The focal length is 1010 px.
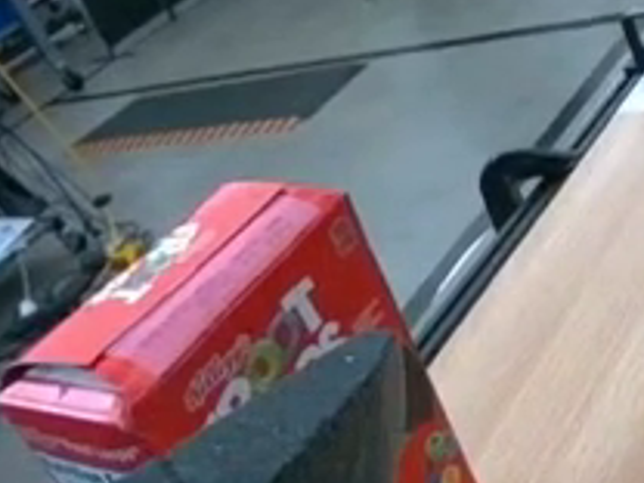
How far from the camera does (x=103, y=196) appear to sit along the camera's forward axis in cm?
377.8

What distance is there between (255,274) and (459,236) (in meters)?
2.326

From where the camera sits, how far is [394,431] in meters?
0.104

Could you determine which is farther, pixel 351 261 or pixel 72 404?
pixel 351 261

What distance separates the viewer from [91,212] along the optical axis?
363.1 cm

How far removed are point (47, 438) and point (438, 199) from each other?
2.549m

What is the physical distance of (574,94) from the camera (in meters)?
2.886

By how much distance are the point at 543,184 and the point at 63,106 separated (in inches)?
180.82

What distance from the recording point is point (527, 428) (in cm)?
31.8

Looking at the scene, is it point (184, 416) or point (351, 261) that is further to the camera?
point (351, 261)

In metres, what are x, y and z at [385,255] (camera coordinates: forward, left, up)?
(2.605, -0.172, -0.035)

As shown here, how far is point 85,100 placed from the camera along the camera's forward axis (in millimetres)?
5027

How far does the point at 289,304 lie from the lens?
22.0cm

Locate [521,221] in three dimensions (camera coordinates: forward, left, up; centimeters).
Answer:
(70.7, -14.3, 1.4)

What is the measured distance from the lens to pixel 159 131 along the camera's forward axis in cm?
415.5

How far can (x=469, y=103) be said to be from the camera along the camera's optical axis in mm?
3157

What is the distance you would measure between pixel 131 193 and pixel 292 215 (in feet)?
11.667

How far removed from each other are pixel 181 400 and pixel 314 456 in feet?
0.403

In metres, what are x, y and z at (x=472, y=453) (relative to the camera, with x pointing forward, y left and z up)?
(0.322, -0.049, -0.068)

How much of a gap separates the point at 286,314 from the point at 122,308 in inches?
1.27
